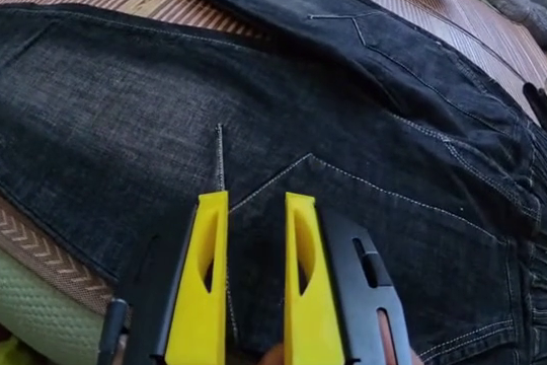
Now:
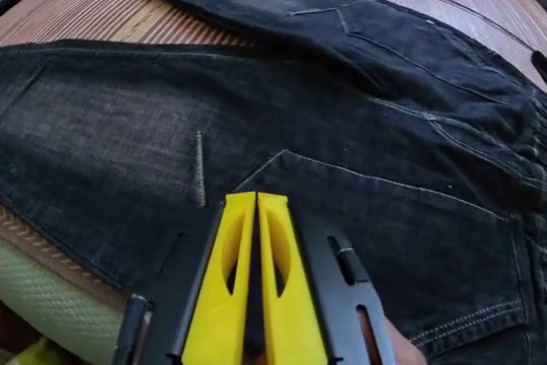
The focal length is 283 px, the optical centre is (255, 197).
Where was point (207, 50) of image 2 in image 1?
[226, 38]
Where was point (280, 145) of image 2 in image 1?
[305, 149]
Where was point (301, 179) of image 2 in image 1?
[325, 187]
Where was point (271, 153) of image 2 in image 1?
[297, 156]
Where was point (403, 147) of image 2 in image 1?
[419, 166]
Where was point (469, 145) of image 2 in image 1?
[479, 170]
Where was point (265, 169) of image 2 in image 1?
[291, 172]
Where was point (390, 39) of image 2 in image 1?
[404, 56]
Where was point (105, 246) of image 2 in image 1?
[109, 243]
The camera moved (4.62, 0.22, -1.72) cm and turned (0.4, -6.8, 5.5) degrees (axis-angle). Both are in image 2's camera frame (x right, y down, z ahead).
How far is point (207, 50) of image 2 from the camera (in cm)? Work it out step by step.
Same point in image 1: (226, 38)
Lens distortion: too large to triangulate
Estimated depth: about 32.0 cm
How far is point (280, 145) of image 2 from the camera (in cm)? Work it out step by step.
Same point in image 1: (305, 149)
Lens distortion: small
Without the rotation = (305, 149) rotated by (-0.4, 6.8, -5.5) degrees = (335, 143)
Disparity in x = 335 - 280 = 55 px
Pixels from centre = 335 - 255 = 80 px
Depth = (focal length * move right - pixels from centre * move ahead) / disparity = (283 * 4.62 - 80 * (-1.72)) / 55 = (1307.46 - (-137.6)) / 55 = 1445.06 / 55 = 26.3 cm
